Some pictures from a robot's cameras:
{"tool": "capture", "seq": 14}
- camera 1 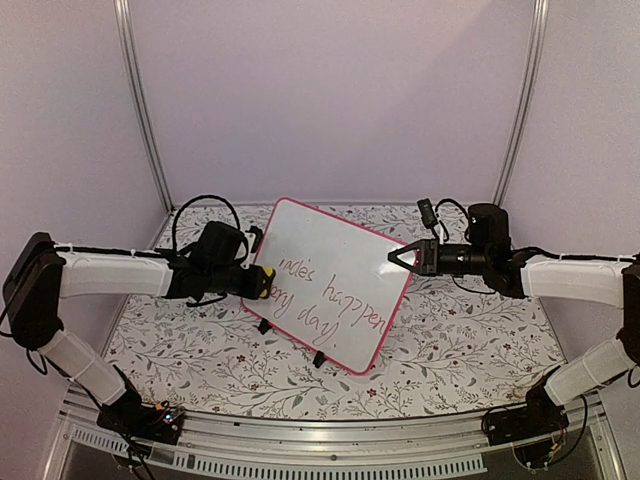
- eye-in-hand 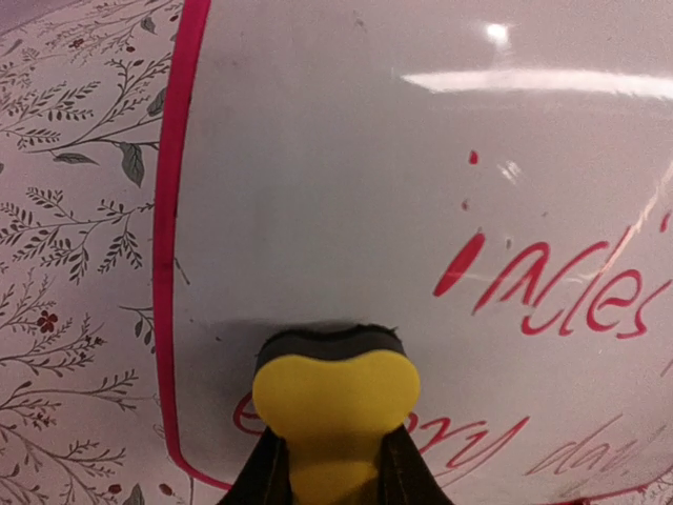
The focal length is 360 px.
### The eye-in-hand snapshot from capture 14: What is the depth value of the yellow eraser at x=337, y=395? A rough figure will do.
75 millimeters

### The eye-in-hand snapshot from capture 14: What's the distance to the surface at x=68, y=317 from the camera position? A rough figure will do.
166 millimeters

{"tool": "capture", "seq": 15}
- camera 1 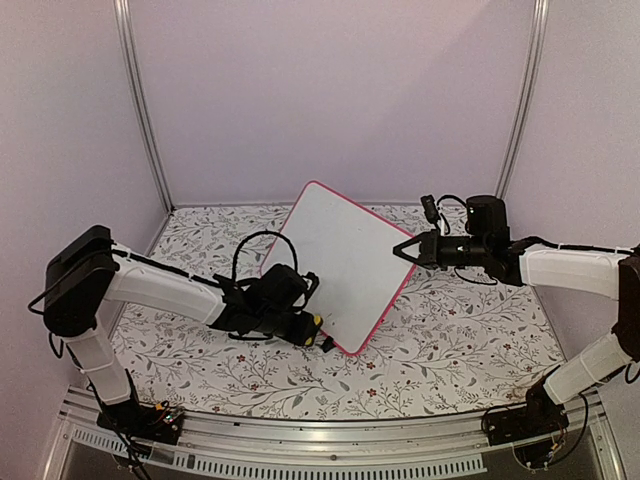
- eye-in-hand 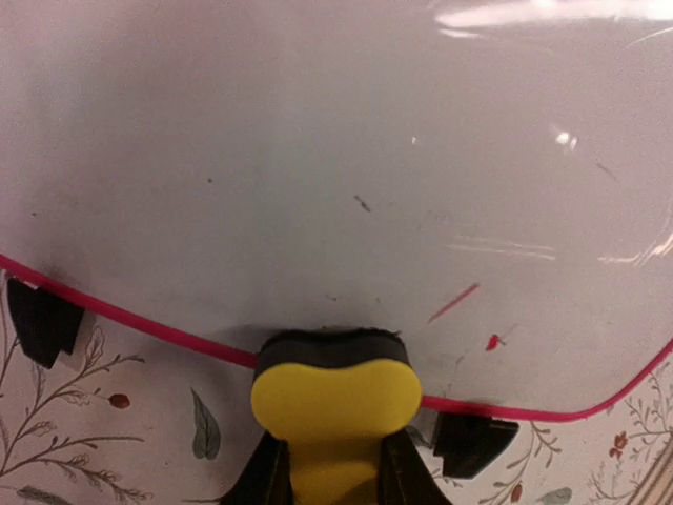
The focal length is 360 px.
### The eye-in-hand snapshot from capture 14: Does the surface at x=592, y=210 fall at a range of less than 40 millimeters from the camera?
no

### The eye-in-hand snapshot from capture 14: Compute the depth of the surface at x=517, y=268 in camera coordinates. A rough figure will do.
83 millimeters

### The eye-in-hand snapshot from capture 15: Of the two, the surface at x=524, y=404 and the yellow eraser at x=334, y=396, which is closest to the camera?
the yellow eraser at x=334, y=396

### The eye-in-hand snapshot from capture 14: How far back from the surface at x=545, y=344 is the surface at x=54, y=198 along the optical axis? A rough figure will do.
93 millimeters

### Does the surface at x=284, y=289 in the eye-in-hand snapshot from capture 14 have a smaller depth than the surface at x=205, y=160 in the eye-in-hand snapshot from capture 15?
no

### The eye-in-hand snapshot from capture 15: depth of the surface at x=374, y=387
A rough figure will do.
75 millimeters

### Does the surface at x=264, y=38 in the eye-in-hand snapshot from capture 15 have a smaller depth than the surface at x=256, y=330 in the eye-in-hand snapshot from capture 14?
yes

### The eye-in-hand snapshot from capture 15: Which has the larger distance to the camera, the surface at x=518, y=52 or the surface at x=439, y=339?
the surface at x=439, y=339

